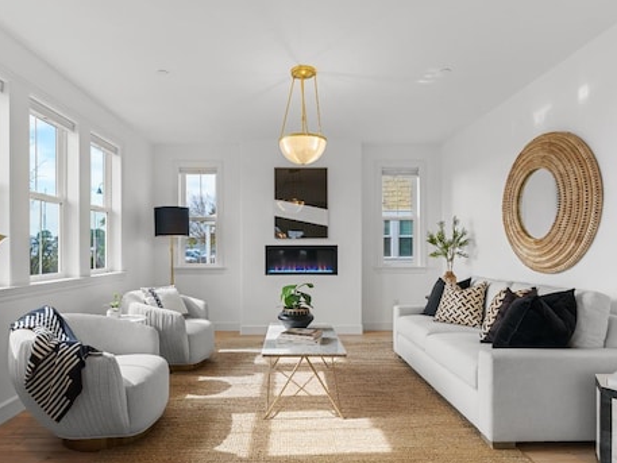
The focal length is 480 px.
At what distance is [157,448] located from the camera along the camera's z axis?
2731mm

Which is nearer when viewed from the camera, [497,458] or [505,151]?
[497,458]

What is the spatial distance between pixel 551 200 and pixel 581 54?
1.11 meters

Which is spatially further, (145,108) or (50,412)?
(145,108)

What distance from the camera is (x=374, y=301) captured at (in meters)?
6.91

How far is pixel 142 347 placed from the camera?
351 cm

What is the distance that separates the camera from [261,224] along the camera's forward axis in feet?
21.6

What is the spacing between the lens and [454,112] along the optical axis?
17.9 ft

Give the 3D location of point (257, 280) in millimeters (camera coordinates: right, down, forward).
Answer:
(-699, 664, 6535)

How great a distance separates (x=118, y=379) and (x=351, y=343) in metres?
3.64

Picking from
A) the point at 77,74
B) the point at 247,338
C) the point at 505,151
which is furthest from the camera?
the point at 247,338

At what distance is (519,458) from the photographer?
266cm

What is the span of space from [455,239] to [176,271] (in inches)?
149

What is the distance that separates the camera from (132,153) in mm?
6037

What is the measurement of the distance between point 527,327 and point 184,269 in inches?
192

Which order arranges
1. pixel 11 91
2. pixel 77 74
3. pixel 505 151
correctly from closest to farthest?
pixel 11 91 < pixel 77 74 < pixel 505 151

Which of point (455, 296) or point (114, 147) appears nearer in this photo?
point (455, 296)

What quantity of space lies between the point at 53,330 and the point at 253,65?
97.5 inches

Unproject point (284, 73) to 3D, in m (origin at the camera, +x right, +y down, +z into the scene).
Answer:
(-0.21, -1.33, 4.15)

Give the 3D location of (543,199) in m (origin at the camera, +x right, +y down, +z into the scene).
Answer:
(2.00, -0.27, 4.19)

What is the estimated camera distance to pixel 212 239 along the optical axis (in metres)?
6.85

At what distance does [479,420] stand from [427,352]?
111cm

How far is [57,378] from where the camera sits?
98.7 inches
